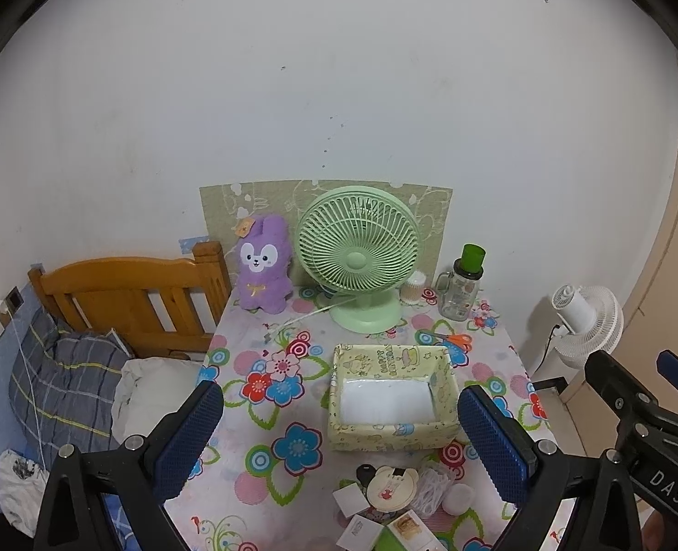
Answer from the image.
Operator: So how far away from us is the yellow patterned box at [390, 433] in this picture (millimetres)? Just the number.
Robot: 333
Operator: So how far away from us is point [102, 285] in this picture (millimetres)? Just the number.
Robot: 683
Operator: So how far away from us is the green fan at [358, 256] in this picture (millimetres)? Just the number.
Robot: 458
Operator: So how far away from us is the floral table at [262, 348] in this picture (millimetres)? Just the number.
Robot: 574
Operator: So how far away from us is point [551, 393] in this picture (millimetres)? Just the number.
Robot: 1184
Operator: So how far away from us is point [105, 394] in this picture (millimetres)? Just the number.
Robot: 593
